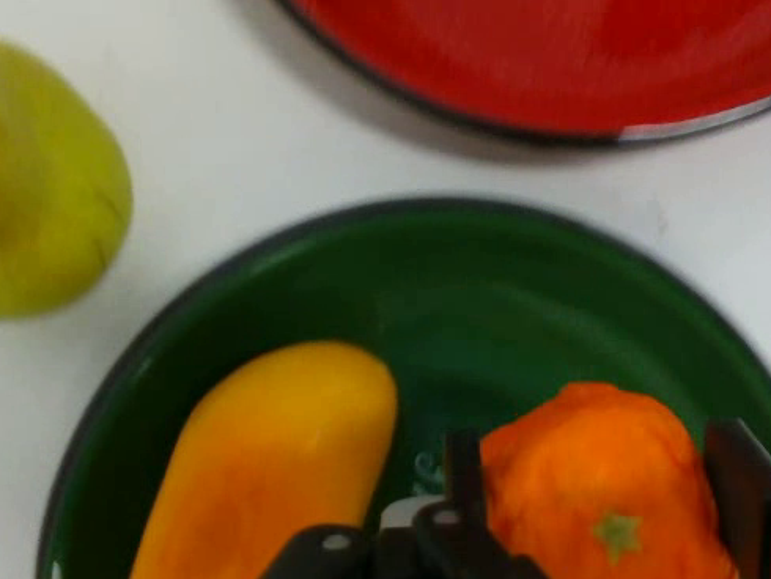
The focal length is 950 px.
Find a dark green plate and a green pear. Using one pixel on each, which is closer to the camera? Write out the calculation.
Dark green plate: pixel (570, 285), depth ≈ 28.6 cm
Green pear: pixel (27, 177), depth ≈ 23.9 cm
Comparison: 23.9 < 28.6
Closer: green pear
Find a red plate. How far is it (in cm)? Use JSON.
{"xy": [598, 51], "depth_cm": 29.9}
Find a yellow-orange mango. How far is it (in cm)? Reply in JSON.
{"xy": [246, 508], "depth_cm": 24.6}
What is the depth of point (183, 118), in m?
0.31
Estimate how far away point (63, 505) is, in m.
0.27
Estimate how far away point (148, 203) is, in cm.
30.5
